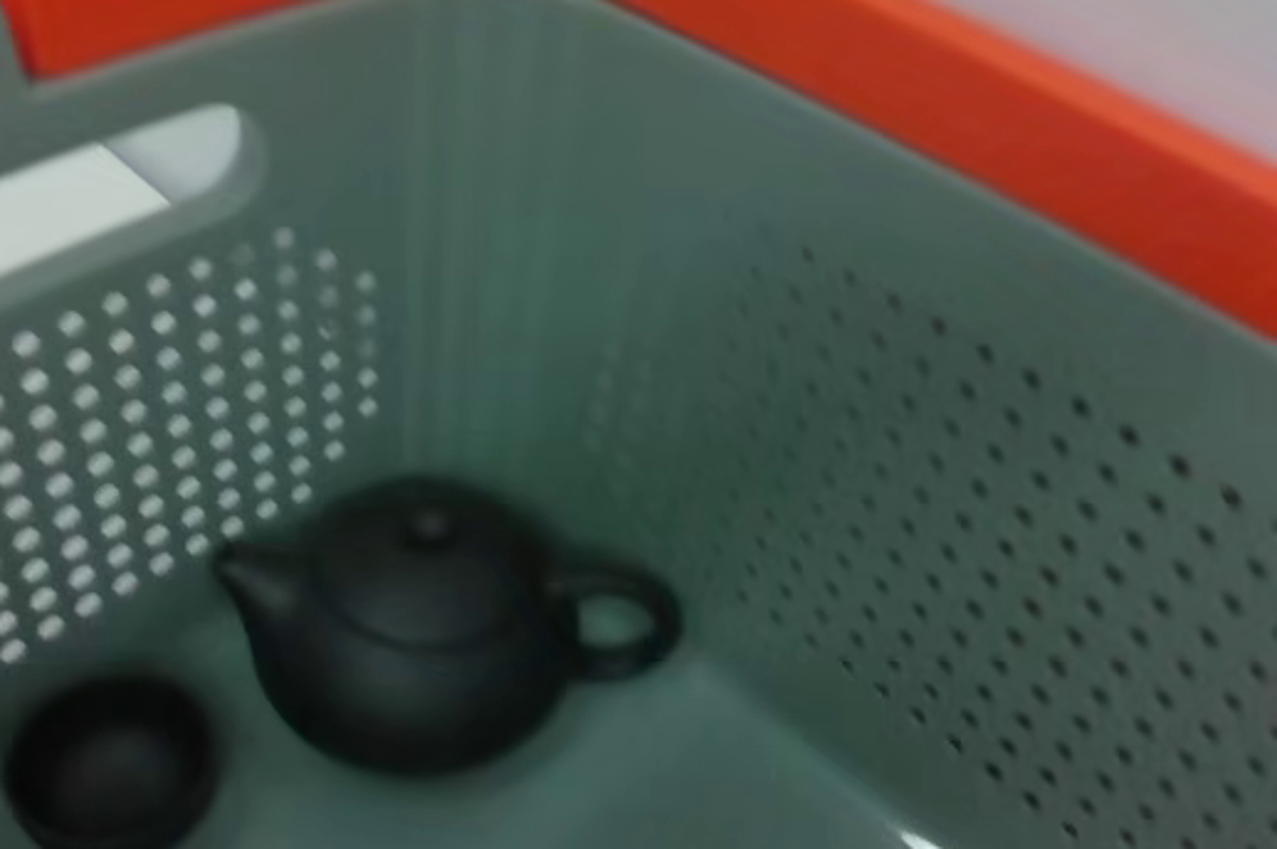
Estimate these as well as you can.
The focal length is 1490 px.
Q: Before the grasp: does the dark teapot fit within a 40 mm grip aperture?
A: No.
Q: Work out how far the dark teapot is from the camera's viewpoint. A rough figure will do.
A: About 350 mm.
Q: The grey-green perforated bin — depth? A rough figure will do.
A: About 341 mm.
